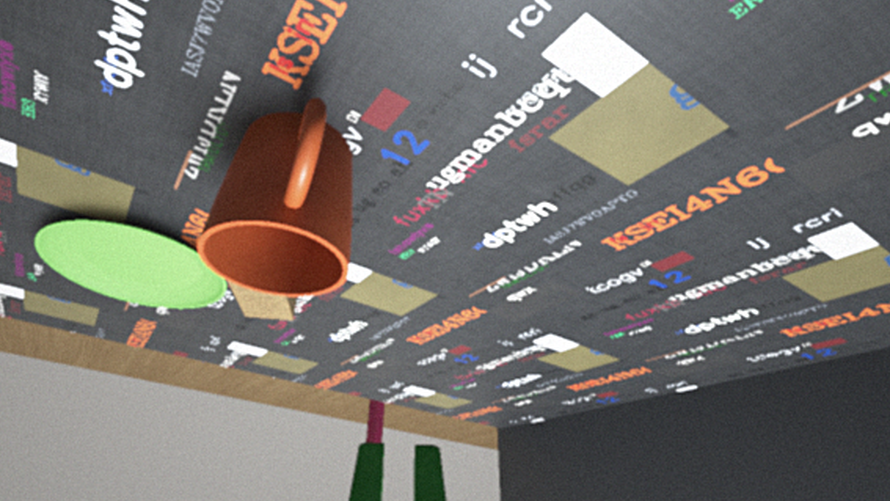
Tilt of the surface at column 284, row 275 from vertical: 3 deg
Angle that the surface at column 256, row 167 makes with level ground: 85 deg
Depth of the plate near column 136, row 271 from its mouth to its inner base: 0.011 metres
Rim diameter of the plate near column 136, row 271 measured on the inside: 0.153 metres
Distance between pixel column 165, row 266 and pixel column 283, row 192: 0.266 metres
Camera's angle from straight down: 58 deg
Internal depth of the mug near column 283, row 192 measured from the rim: 0.080 metres
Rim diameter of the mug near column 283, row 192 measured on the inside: 0.077 metres
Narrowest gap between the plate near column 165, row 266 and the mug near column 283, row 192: 0.116 metres
